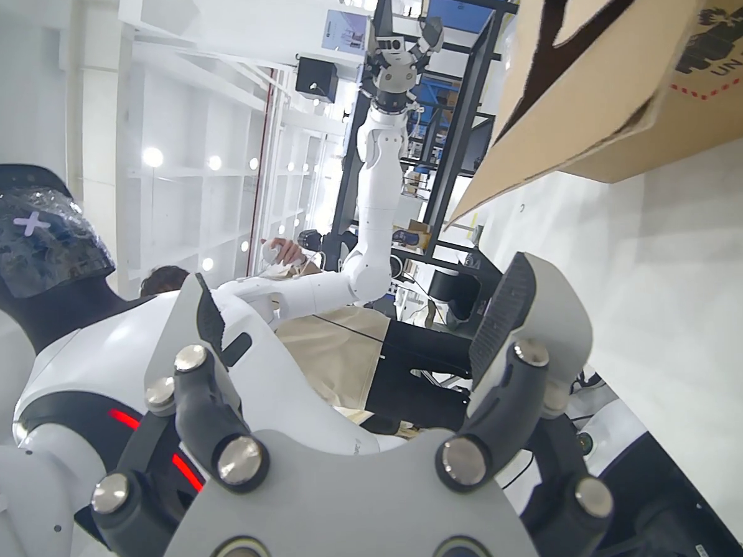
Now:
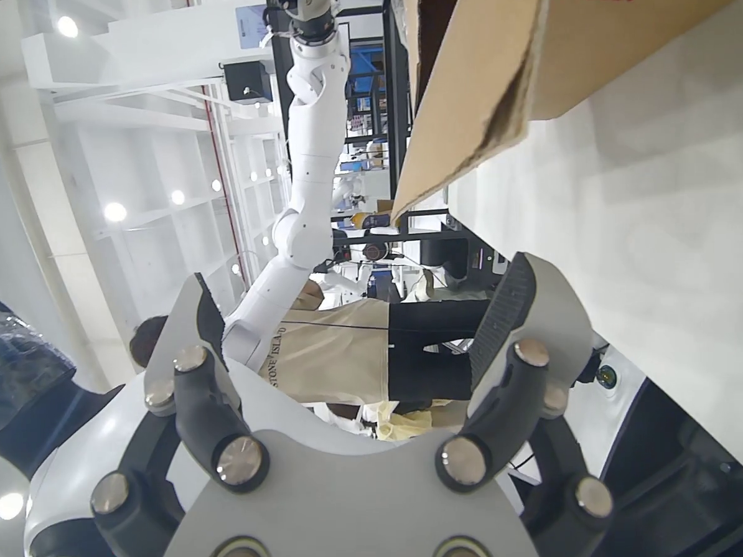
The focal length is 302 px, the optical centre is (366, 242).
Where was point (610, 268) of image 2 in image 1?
[626, 320]
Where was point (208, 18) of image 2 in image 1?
[297, 10]
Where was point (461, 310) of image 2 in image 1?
[455, 346]
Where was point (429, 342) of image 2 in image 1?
[416, 366]
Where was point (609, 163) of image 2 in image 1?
[648, 230]
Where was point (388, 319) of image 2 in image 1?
[385, 333]
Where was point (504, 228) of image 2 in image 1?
hidden
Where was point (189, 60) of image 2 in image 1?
[268, 42]
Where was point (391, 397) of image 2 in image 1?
[367, 406]
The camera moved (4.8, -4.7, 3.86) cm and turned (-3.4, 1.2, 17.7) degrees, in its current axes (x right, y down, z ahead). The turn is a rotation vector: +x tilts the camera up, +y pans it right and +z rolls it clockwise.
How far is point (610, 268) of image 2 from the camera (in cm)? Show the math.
Match in image 1: (626, 320)
Lens distortion: too large to triangulate
Depth ≈ 27.2 cm
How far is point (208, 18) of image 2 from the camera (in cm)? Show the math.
Match in image 1: (297, 10)
Lens distortion: too large to triangulate
Depth ≈ 306.9 cm
